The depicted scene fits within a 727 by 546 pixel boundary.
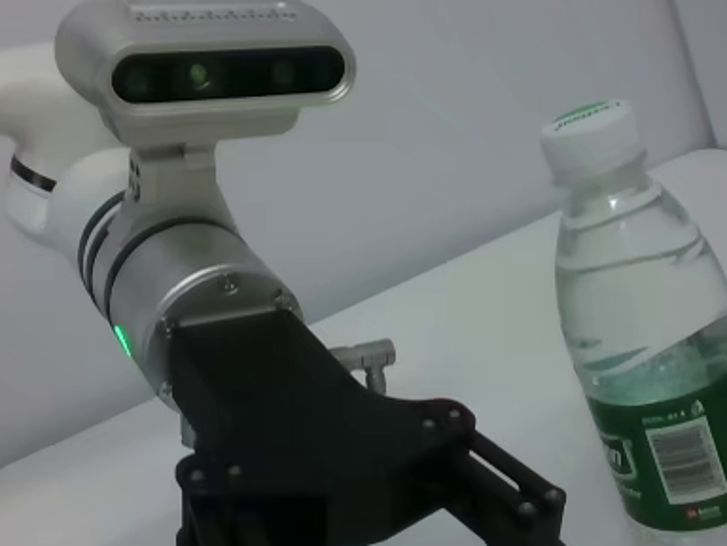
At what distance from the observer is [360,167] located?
0.85 metres

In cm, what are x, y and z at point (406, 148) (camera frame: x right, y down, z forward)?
(3.2, -9.2, 85.0)

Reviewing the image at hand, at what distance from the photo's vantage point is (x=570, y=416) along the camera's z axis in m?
0.58

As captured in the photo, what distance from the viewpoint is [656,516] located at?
15.96 inches

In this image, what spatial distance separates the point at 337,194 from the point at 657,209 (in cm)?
48.4

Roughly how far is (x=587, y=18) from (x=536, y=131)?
90mm

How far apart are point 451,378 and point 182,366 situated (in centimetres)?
34.5

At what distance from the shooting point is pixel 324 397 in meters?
0.32

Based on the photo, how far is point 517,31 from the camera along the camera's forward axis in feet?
2.76

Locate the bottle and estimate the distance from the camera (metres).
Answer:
[663,351], 0.381 metres

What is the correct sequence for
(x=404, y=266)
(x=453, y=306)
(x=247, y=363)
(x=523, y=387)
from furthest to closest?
(x=404, y=266)
(x=453, y=306)
(x=523, y=387)
(x=247, y=363)

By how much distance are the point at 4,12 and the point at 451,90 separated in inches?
12.26

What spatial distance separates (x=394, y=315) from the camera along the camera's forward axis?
801 millimetres

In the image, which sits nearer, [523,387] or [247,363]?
[247,363]

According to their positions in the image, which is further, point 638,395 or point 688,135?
point 688,135

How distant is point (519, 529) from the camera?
28.9cm

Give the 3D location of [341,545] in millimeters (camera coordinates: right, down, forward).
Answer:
(-6, 71, 297)

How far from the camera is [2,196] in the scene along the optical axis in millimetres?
798
